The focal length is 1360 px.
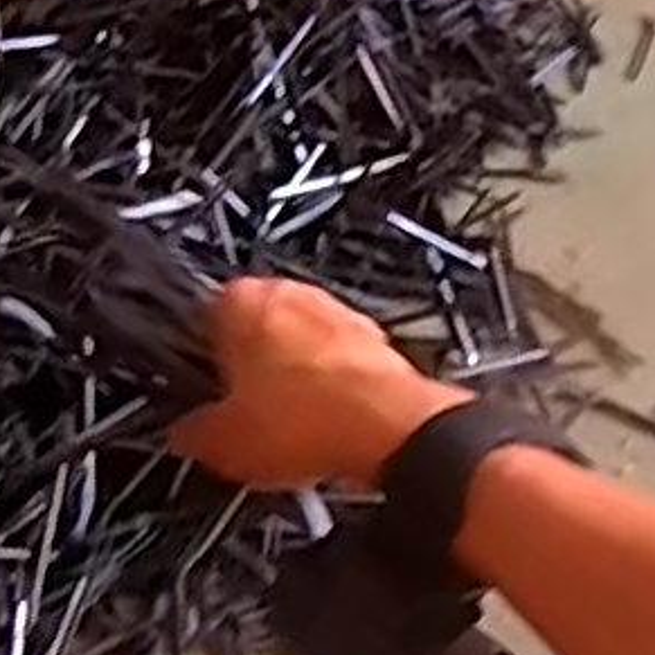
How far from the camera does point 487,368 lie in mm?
735

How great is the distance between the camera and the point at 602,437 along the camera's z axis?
2.319ft

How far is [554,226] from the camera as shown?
2.690ft

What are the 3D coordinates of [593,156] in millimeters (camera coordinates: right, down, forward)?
(174, -112, 874)

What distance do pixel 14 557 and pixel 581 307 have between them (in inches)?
13.21

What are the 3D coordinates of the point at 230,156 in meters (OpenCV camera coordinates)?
(-0.055, -0.098, 0.777)

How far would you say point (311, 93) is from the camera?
0.803 m

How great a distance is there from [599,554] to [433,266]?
420 millimetres

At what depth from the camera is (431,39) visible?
884mm

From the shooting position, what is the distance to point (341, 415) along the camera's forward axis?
1.341 feet

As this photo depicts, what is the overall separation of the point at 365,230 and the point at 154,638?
24.4cm

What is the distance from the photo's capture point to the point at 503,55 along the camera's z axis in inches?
36.01

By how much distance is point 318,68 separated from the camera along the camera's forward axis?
80.8 cm

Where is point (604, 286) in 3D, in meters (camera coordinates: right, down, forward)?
(0.162, -0.023, 0.785)

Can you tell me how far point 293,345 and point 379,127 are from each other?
0.401 meters

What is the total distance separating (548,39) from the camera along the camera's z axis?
3.119ft
